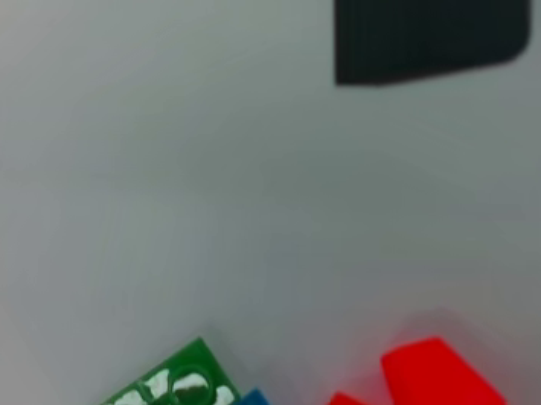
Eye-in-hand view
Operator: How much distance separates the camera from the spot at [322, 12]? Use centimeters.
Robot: 22.3 centimetres
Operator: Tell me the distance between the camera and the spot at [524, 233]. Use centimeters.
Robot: 21.5 centimetres
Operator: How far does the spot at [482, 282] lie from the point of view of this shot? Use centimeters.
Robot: 21.1 centimetres
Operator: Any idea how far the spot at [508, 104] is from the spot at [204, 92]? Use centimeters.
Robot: 7.3 centimetres
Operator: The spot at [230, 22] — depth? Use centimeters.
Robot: 22.0 centimetres
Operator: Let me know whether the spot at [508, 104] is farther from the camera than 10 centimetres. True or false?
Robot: True
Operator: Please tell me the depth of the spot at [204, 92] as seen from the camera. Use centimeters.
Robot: 21.5 centimetres
